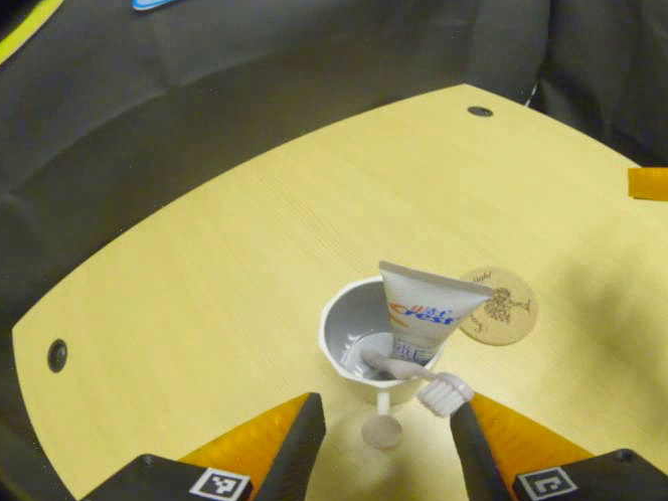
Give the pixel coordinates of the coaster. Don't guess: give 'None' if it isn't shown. column 504, row 307
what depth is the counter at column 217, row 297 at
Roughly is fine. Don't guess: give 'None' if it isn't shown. 33 cm
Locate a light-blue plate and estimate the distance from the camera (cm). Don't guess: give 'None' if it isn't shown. None
